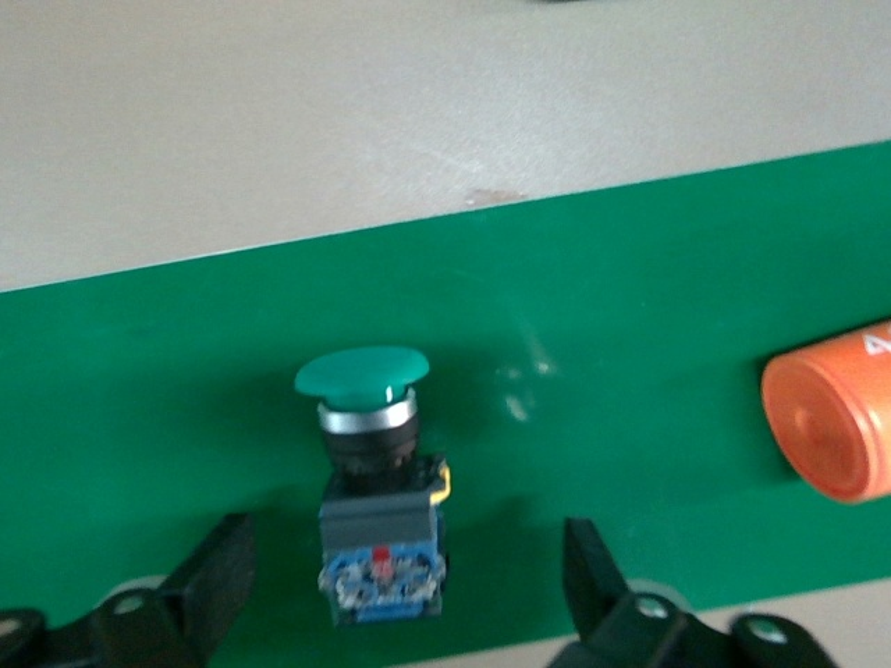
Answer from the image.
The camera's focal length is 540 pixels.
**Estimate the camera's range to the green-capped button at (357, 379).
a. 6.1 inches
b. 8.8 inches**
a. 6.1 inches

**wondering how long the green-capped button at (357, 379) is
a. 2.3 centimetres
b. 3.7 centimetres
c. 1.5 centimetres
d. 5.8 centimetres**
b. 3.7 centimetres

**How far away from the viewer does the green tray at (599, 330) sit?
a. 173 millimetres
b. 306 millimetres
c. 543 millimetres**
a. 173 millimetres

